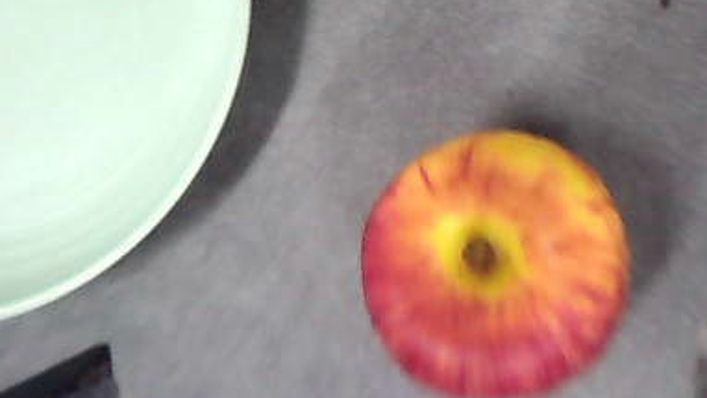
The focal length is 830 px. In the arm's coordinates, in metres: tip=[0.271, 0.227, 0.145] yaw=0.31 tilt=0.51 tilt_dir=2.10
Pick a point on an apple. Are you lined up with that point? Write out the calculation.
Apple: pixel (496, 260)
Going straight down, the gripper lands at: (445, 350)
Gap right in the picture: about 0.012 m
Gap up in the picture: about 0.022 m
Picture right, in the arm's axes = (cos(yaw), sin(yaw)) = (cos(0.31), sin(0.31)) = (0.952, 0.305)
Picture up, in the arm's axes = (-sin(yaw), cos(yaw)) = (-0.305, 0.952)
Move = gap right * picture right + gap up * picture up = 0.012 * (0.952, 0.305) + 0.022 * (-0.305, 0.952) = (0.005, 0.025) m
New position = tip + move = (0.271, 0.227) + (0.005, 0.025) = (0.276, 0.252) m
Distance to move = sqrt(0.005^2 + 0.025^2) = 0.025 m
Lined up (within 0.02 m)? 0.025 >= 0.02, so no
